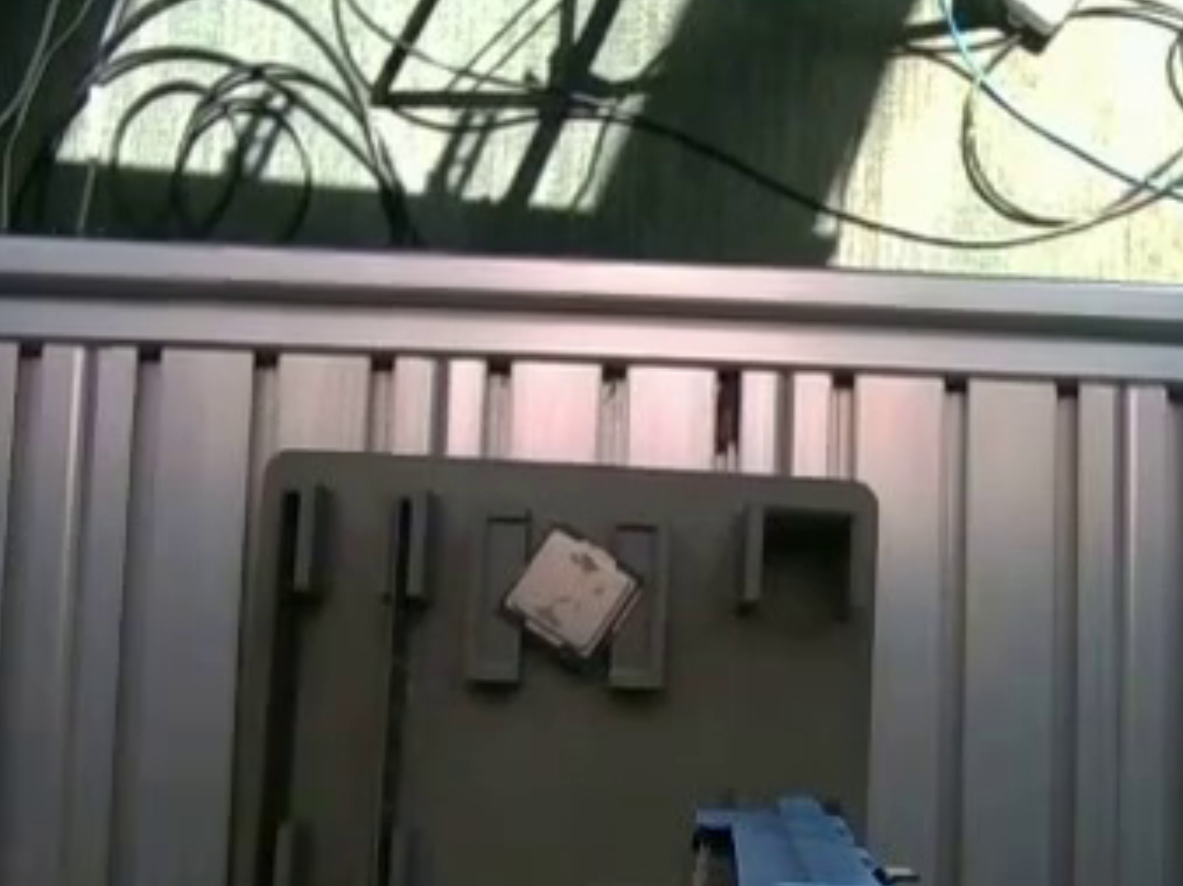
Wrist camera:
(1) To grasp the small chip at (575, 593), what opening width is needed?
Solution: 3.5 cm
